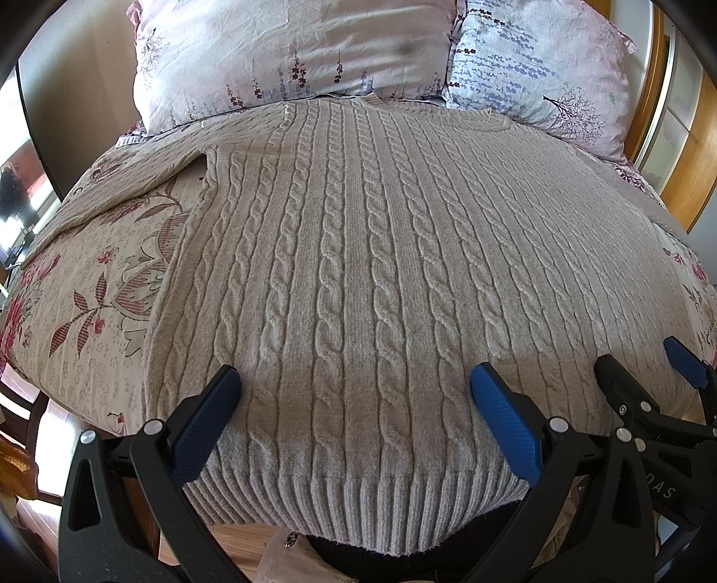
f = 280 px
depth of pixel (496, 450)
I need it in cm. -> I'd estimate 8.8 centimeters.
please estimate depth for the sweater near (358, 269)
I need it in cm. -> Around 14.1 centimeters.
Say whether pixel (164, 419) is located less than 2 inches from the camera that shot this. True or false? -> False
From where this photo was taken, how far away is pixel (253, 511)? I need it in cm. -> Roughly 7.9 centimeters from the viewpoint.
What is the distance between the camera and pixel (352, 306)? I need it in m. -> About 0.128 meters from the camera.
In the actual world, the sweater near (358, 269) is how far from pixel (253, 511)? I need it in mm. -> About 125 millimeters apart.
